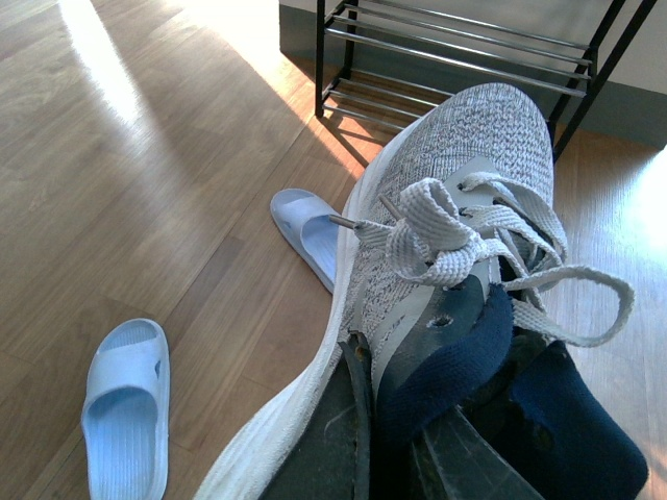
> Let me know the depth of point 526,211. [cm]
~12.6 centimetres
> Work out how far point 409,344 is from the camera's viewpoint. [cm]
~8.1 centimetres
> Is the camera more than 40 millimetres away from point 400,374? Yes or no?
yes
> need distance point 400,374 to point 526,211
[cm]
~7.6 centimetres
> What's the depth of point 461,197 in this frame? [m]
~0.125 metres
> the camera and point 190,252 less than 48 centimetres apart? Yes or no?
no
